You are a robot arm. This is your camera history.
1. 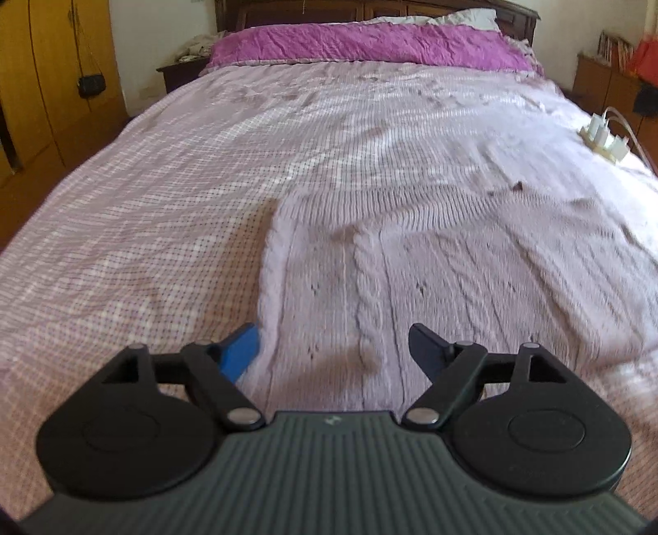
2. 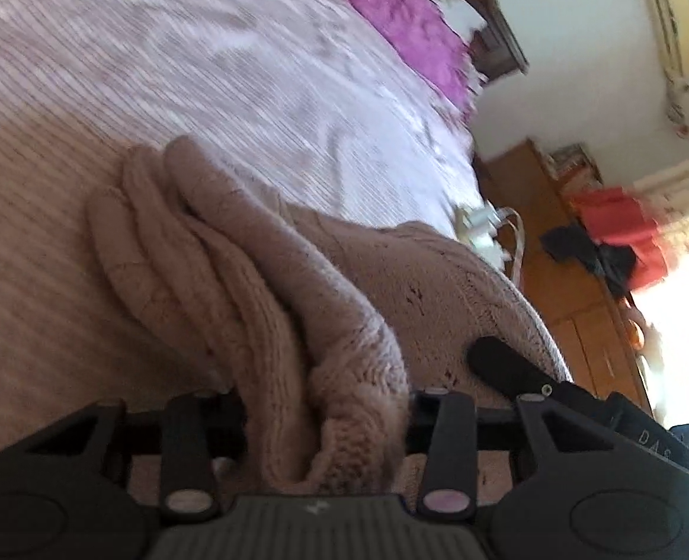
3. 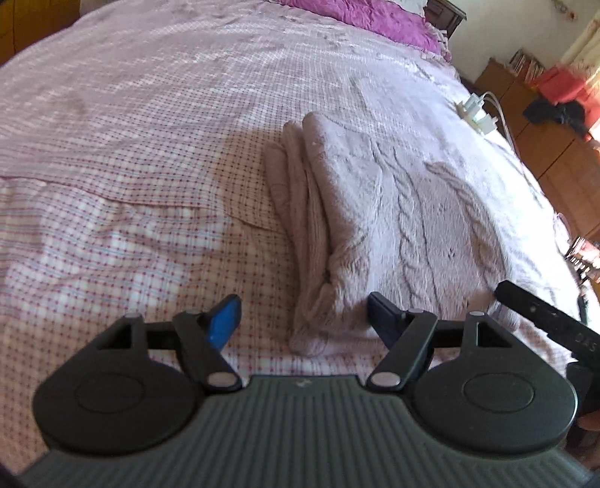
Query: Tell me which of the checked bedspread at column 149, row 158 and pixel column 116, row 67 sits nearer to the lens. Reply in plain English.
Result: It looks like the checked bedspread at column 149, row 158 is nearer.
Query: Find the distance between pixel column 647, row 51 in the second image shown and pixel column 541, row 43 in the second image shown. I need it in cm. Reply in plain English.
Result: That's roughly 77.0 centimeters.
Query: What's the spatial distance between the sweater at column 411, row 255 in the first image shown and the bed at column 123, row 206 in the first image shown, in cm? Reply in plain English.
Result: About 36.4 centimeters, straight-line.
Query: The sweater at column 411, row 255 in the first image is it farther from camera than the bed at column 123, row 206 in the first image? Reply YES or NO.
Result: NO
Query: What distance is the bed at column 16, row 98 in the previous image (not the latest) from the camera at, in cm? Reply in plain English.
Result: Its depth is about 15.9 centimeters.
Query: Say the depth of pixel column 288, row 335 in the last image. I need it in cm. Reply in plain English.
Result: Roughly 16.9 centimeters.
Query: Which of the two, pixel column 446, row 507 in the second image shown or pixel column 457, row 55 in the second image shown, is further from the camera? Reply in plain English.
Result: Pixel column 457, row 55 in the second image shown is deeper.
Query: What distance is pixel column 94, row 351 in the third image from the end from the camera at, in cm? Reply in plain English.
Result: 17.9 centimeters or so.
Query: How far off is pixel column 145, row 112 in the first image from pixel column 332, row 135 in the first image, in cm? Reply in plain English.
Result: About 69.0 centimeters apart.
